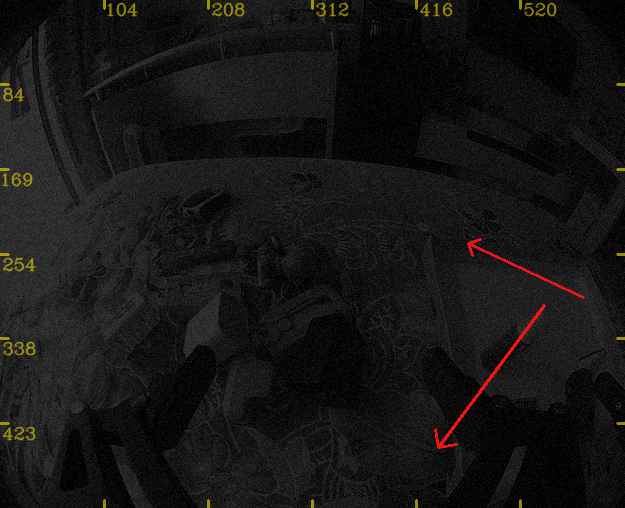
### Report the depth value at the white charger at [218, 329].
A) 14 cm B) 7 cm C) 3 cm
A) 14 cm

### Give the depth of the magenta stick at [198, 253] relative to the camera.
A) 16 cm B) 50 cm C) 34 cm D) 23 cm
D) 23 cm

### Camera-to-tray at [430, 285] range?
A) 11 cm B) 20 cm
B) 20 cm

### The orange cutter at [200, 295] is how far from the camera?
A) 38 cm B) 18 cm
B) 18 cm

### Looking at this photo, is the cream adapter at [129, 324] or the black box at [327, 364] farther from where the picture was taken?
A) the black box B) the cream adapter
B) the cream adapter

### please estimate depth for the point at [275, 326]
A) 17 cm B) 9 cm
A) 17 cm

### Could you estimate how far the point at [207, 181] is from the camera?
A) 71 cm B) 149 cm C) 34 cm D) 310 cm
C) 34 cm

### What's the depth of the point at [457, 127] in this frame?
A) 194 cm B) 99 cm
B) 99 cm

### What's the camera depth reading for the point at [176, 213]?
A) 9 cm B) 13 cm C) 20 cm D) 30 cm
D) 30 cm

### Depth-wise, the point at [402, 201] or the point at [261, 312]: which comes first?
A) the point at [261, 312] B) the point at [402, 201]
A) the point at [261, 312]

